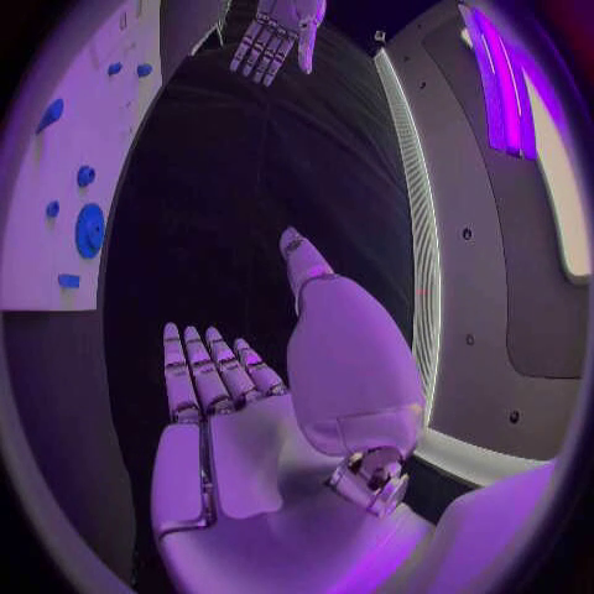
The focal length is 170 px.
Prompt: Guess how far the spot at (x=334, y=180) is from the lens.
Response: About 0.764 m

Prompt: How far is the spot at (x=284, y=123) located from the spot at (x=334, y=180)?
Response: About 0.349 m

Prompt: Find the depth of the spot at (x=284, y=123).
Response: About 0.650 m

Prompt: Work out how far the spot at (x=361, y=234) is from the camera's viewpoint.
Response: About 0.824 m

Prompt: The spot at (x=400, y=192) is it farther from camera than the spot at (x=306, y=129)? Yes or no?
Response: Yes

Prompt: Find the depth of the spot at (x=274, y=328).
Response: About 0.607 m

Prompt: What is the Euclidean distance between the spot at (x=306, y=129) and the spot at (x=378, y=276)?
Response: About 0.753 m

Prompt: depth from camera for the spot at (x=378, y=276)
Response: About 0.861 m

